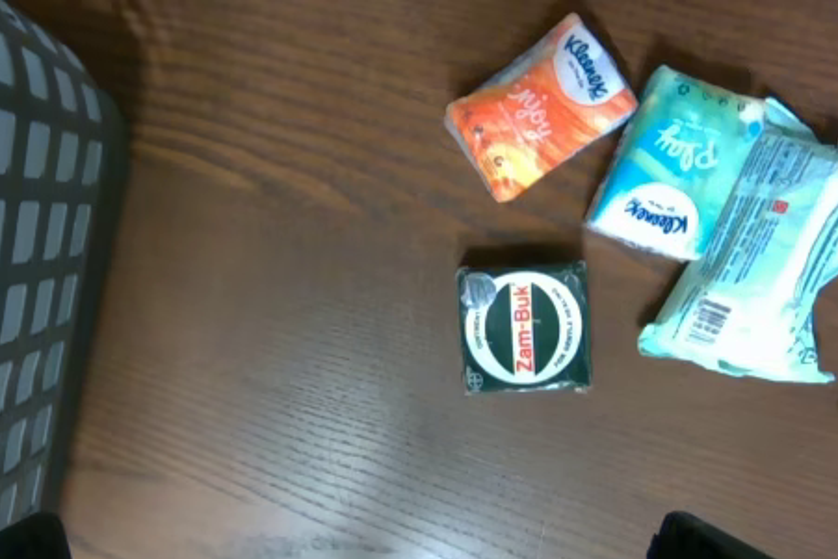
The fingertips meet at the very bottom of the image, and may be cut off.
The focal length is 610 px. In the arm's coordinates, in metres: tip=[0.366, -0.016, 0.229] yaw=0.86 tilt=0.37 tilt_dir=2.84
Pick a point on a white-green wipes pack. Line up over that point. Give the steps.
White-green wipes pack: at (818, 203)
Spot straight below the gripper: (419, 344)
Offset right in the picture ≈ 0.169 m
Offset up in the picture ≈ 0.072 m
Picture right, in the arm's axes = (cos(yaw), sin(yaw)) = (cos(0.86), sin(0.86)) = (0.652, 0.758)
Picture up, in the arm's axes = (-sin(yaw), cos(yaw)) = (-0.758, 0.652)
Move = offset right × picture right + offset up × picture up = 0.169 × (0.652, 0.758) + 0.072 × (-0.758, 0.652) = (0.056, 0.175) m
Target = tip + move = (0.366, -0.016) + (0.056, 0.175) = (0.422, 0.159) m
Distance to move = √(0.056² + 0.175²) = 0.184 m
Lined up before moving (within 0.02 m)? 0.184 ≥ 0.02, so no
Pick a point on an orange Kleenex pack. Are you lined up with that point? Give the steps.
Orange Kleenex pack: at (558, 101)
Spot straight below the gripper: (419, 344)
Offset right in the picture ≈ 0.060 m
Offset up in the picture ≈ 0.117 m
Picture right, in the arm's axes = (cos(yaw), sin(yaw)) = (cos(0.86), sin(0.86)) = (0.652, 0.758)
Picture up, in the arm's axes = (-sin(yaw), cos(yaw)) = (-0.758, 0.652)
Move = offset right × picture right + offset up × picture up = 0.060 × (0.652, 0.758) + 0.117 × (-0.758, 0.652) = (-0.050, 0.122) m
Target = tip + move = (0.366, -0.016) + (-0.050, 0.122) = (0.316, 0.106) m
Distance to move = √((-0.050)² + 0.122²) = 0.132 m
Lined up (within 0.02 m)? 0.132 ≥ 0.02, so no
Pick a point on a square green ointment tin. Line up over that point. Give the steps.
Square green ointment tin: at (524, 305)
Spot straight below the gripper: (419, 344)
Offset right in the picture ≈ 0.051 m
Offset up in the picture ≈ 0.025 m
Picture right, in the arm's axes = (cos(yaw), sin(yaw)) = (cos(0.86), sin(0.86)) = (0.652, 0.758)
Picture up, in the arm's axes = (-sin(yaw), cos(yaw)) = (-0.758, 0.652)
Move = offset right × picture right + offset up × picture up = 0.051 × (0.652, 0.758) + 0.025 × (-0.758, 0.652) = (0.014, 0.055) m
Target = tip + move = (0.366, -0.016) + (0.014, 0.055) = (0.380, 0.039) m
Distance to move = √(0.014² + 0.055²) = 0.057 m
Lined up before moving (within 0.02 m)? 0.057 ≥ 0.02, so no
